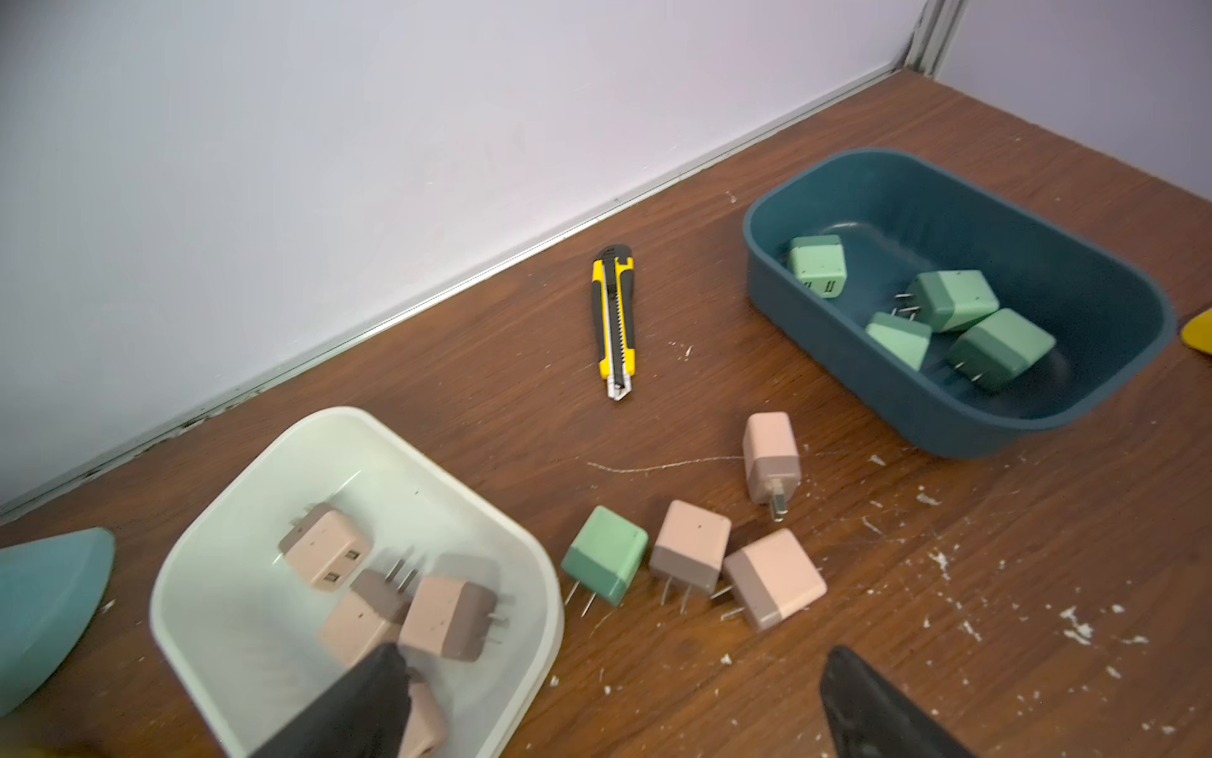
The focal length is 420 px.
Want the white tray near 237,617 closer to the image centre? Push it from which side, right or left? left
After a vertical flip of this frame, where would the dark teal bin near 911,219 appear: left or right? right
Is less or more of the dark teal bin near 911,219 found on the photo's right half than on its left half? more
